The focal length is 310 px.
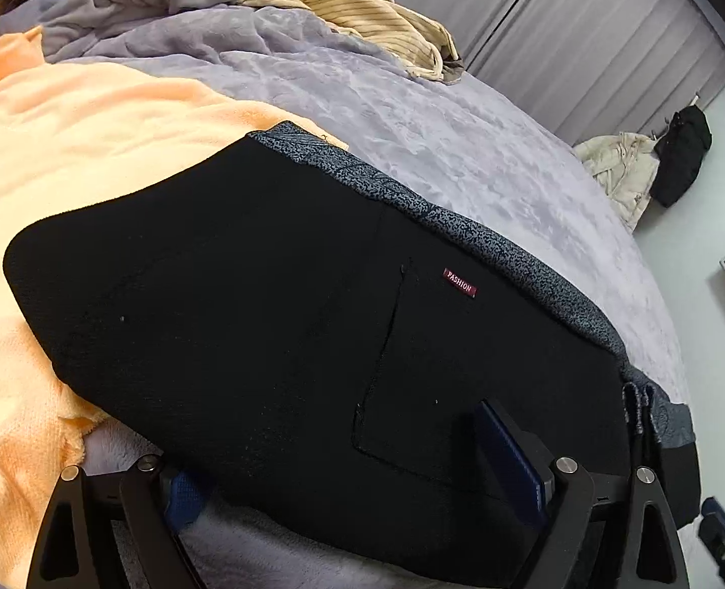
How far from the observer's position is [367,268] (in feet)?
0.431

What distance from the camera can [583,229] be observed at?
0.390 metres

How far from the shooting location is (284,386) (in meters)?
0.090

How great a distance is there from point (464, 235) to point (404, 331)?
0.072m

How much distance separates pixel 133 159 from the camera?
136 mm

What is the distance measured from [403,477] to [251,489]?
4.9 centimetres

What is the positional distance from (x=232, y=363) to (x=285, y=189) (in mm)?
86

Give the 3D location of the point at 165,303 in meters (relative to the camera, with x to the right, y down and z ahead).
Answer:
(-0.060, 0.002, 0.082)

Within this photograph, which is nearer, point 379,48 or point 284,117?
point 284,117

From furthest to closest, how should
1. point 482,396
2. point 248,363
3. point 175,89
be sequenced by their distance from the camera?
point 175,89 > point 482,396 > point 248,363

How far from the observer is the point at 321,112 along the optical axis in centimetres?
24.5

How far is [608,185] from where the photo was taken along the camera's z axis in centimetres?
134.5

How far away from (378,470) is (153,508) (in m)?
0.067

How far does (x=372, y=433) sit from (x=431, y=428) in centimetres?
2.4

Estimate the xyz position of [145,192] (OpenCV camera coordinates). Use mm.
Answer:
(-93, -46, 105)

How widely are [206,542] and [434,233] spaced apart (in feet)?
0.551

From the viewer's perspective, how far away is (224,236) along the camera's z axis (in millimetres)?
106

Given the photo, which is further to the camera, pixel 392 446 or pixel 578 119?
pixel 578 119

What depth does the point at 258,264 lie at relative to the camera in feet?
0.349

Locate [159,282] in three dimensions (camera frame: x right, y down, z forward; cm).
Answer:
(-6.5, -0.5, 8.4)

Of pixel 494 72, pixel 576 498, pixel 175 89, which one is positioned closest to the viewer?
pixel 576 498

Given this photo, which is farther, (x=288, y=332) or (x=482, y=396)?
(x=482, y=396)

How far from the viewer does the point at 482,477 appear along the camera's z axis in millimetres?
97
